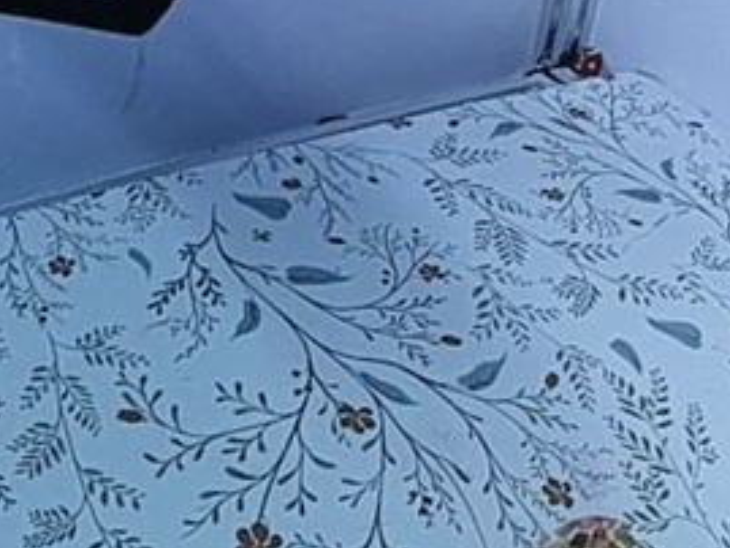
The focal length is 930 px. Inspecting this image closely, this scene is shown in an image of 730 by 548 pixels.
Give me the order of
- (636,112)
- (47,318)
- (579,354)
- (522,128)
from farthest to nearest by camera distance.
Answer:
(636,112)
(522,128)
(579,354)
(47,318)

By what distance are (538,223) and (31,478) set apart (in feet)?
0.996

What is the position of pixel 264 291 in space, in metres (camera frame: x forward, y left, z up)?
(0.435, 0.047, -0.008)

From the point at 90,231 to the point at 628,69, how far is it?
0.446 meters

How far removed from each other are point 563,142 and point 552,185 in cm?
5.3

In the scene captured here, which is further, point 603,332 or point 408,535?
point 603,332

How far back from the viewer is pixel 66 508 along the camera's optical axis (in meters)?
0.326

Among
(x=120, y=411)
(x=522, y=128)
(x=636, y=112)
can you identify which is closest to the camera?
(x=120, y=411)

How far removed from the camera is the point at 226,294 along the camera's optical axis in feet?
1.415

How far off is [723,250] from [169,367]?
0.325 meters

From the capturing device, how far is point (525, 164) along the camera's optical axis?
55.3 cm

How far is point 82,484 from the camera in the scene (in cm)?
33.7

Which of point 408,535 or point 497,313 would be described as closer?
point 408,535

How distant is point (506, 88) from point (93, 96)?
0.292m

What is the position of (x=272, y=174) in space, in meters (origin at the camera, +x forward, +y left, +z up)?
(0.509, 0.050, 0.055)

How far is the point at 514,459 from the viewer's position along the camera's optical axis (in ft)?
1.245

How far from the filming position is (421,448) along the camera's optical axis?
0.376m

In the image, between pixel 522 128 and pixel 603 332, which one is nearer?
pixel 603 332

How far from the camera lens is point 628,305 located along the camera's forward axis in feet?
1.529

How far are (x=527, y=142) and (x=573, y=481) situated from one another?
259 mm

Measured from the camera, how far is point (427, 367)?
413mm

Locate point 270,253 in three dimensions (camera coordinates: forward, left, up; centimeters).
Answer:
(45.7, 4.7, 1.0)

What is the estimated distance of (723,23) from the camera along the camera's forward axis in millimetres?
612
